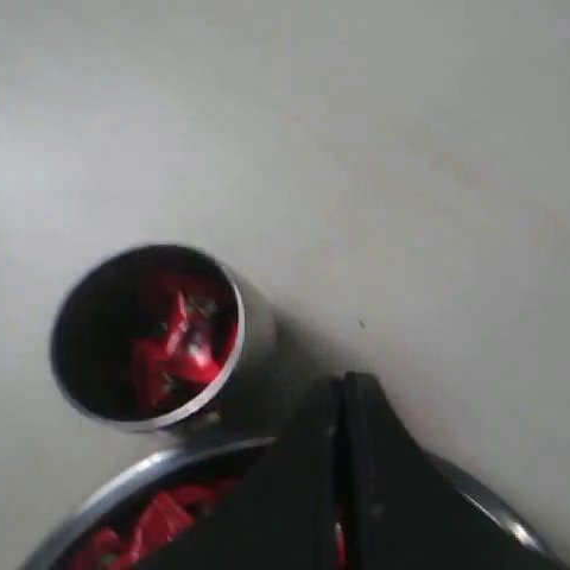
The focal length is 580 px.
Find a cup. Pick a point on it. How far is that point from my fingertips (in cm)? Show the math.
Where the fingertips would meet: at (342, 415), depth ≈ 12.0 cm
Cup: at (252, 343), depth ≈ 20.4 cm
Ahead = object depth − fingertip depth = 20.4 − 12.0 = 8.4 cm
Right of the fingertips ≈ -3.2 cm
Down from the fingertips ≈ -0.3 cm
Straight-line distance = √(ahead² + right² + down²) = √(8.4² + (-3.2)² + (-0.3)²) = 9.0 cm
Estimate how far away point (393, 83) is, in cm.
31.0
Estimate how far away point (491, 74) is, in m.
0.309
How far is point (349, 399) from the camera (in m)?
0.102
